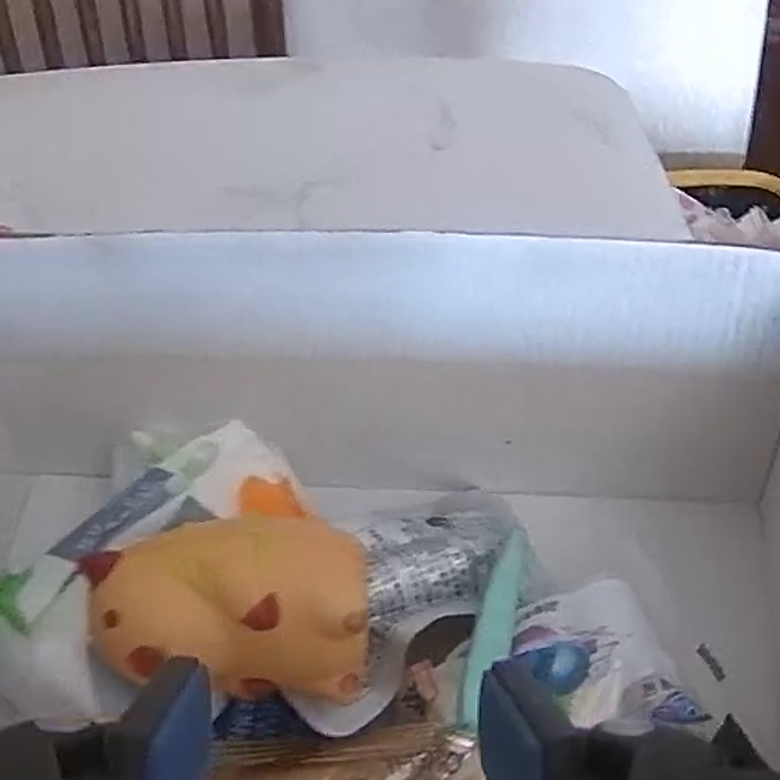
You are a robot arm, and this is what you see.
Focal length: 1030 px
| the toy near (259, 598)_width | 0.045 metres |
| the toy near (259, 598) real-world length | 0.070 metres |
